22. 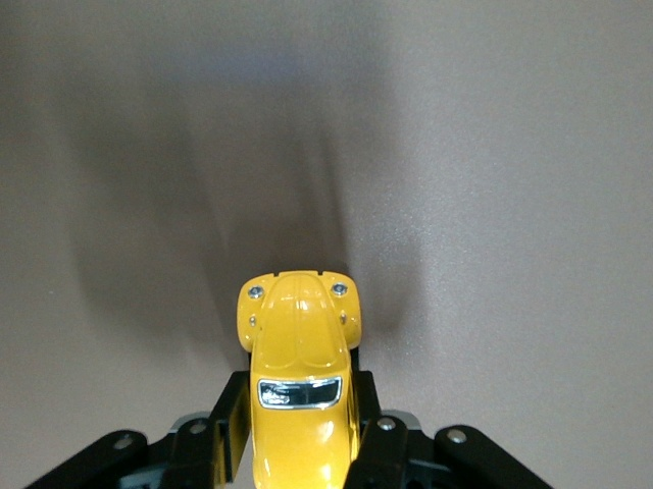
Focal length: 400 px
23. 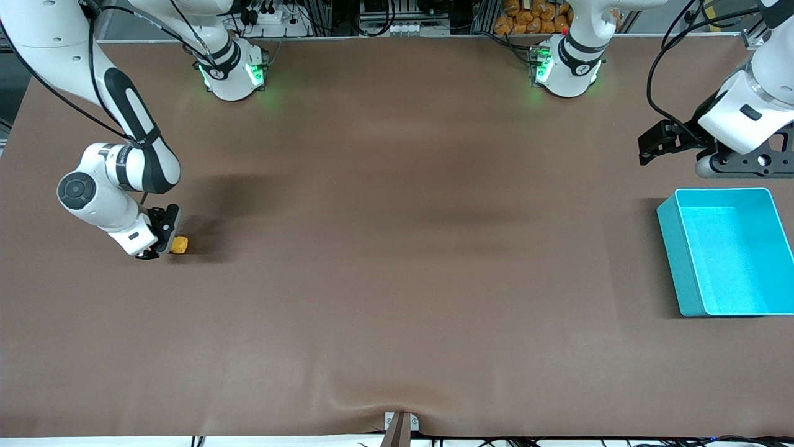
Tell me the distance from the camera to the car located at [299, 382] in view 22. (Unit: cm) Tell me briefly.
Close to 12.5 centimeters.
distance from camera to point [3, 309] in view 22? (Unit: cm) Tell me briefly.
The depth is 16.4 centimeters.
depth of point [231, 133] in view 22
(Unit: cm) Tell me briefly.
14.9 centimeters from the camera.
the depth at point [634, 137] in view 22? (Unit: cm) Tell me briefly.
Approximately 14.5 centimeters.
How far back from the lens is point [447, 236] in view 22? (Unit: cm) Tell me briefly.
About 15.6 centimeters.
